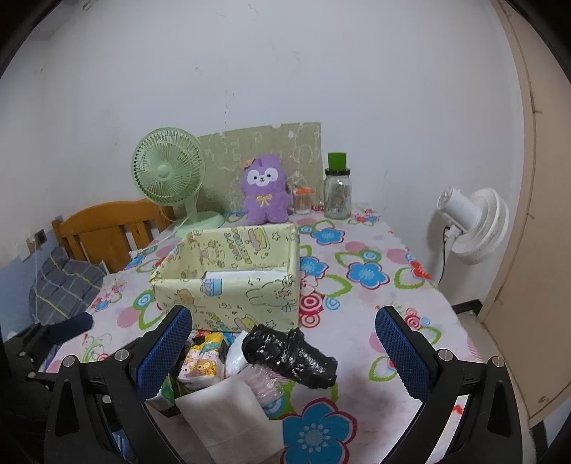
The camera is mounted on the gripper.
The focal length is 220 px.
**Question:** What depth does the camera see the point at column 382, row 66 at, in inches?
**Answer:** approximately 19.3 in

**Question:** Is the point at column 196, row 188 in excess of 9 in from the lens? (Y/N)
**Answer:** Y

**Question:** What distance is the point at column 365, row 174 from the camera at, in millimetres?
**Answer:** approximately 674 mm

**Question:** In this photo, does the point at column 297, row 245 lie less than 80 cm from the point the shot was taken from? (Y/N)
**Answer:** Y

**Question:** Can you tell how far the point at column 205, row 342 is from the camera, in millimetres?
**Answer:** approximately 237 mm

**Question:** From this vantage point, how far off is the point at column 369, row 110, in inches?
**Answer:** approximately 22.5 in

